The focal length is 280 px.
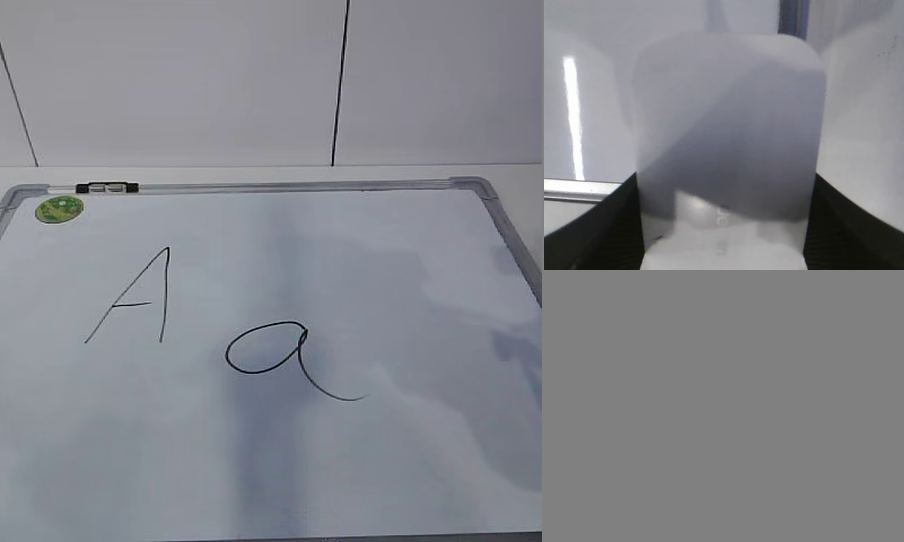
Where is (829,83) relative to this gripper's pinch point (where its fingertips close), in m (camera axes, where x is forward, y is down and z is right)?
(0.074, -0.054, 0.075)

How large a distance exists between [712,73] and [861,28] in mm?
146

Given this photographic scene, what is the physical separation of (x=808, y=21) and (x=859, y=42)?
0.037m

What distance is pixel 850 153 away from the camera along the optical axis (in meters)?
0.207

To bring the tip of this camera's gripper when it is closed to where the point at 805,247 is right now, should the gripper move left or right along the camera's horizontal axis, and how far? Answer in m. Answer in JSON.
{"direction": "right", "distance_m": 0.031}

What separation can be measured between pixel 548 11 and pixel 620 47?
57mm

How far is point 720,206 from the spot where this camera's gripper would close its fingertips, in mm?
25

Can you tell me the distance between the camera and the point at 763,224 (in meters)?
0.099

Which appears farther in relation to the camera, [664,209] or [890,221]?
[890,221]

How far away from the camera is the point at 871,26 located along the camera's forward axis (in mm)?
184

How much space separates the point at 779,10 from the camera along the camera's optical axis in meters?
0.183

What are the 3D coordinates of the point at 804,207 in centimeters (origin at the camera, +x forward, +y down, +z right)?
(9.8, 2.9, 2.8)

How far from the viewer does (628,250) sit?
87 millimetres

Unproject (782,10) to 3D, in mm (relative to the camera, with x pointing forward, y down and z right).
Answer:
(182, -75, 38)

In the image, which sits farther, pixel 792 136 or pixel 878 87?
pixel 878 87

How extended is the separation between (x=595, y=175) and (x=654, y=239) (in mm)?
147

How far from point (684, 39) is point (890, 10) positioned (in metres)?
0.162

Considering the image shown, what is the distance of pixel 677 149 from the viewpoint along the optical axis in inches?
3.57

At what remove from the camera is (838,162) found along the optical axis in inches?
8.27

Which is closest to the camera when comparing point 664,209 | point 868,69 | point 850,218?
point 850,218

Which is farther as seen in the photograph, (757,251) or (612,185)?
(612,185)

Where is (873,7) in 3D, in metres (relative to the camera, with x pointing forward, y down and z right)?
(0.181, -0.076, 0.096)

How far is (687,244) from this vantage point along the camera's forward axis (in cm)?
10.2

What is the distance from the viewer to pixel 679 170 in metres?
0.093

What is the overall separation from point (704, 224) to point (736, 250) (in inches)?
0.64

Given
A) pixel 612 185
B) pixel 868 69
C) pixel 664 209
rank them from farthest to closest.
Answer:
1. pixel 612 185
2. pixel 868 69
3. pixel 664 209

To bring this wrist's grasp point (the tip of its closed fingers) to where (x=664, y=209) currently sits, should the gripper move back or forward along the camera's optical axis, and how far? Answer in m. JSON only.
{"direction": "back", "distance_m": 0.024}
